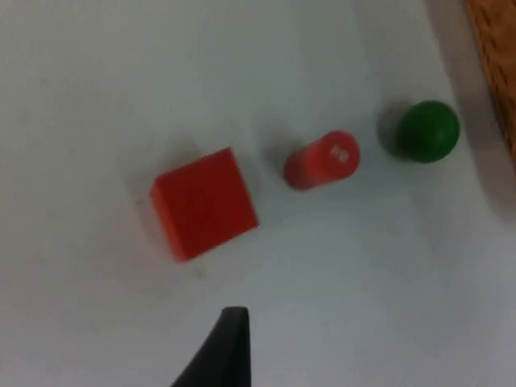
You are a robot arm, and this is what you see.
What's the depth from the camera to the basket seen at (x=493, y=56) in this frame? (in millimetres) Maybe 396 mm.
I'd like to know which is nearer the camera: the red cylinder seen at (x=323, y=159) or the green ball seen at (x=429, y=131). That would be the red cylinder.
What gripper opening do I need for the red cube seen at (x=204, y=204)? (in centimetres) My estimate is 5.5 cm.
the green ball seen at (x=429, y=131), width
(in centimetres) Around 4.4 cm, I'd say.
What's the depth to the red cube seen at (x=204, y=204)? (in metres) Approximately 0.278 m.
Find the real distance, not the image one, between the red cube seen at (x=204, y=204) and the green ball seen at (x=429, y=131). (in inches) Just about 6.9 in.
